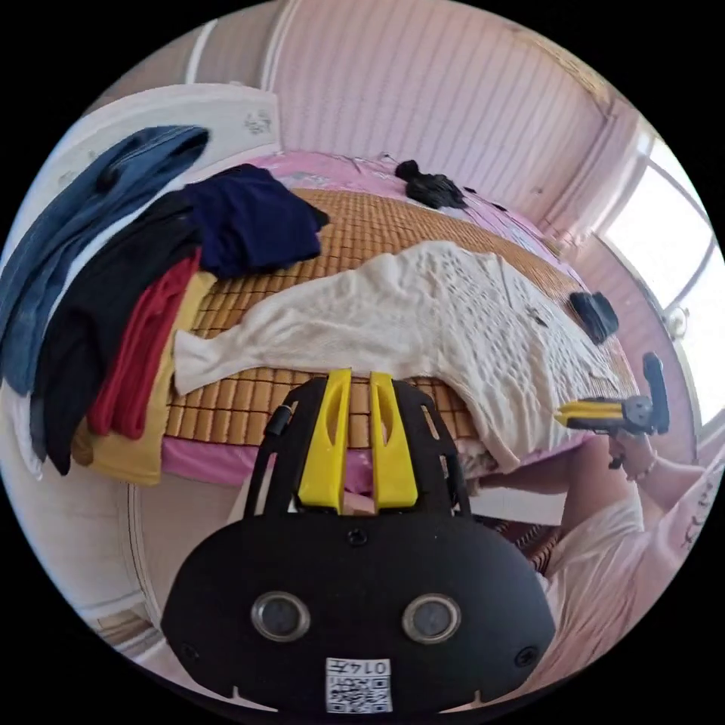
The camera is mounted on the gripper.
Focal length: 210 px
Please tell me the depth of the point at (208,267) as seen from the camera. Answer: 0.226 meters
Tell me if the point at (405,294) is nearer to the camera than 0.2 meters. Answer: no
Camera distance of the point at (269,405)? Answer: 0.229 meters
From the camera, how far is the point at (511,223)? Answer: 0.913 meters
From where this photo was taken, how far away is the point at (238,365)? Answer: 0.236 meters
